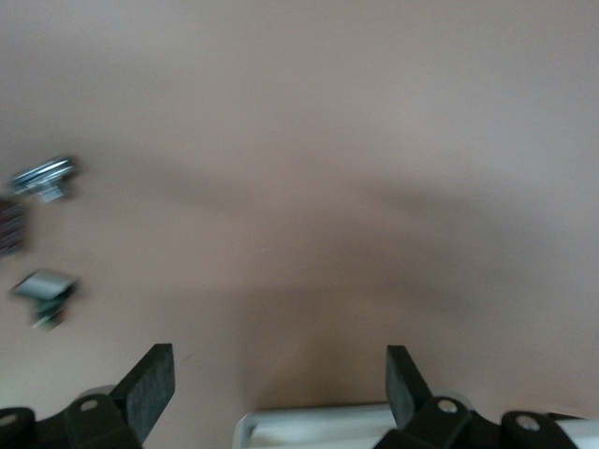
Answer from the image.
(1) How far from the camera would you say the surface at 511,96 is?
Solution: Approx. 0.357 m.
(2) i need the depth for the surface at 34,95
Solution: Approx. 0.349 m.
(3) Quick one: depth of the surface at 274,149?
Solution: Approx. 0.370 m.
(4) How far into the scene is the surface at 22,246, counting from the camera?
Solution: Approx. 0.397 m.
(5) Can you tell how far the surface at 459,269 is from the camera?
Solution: Approx. 0.416 m.
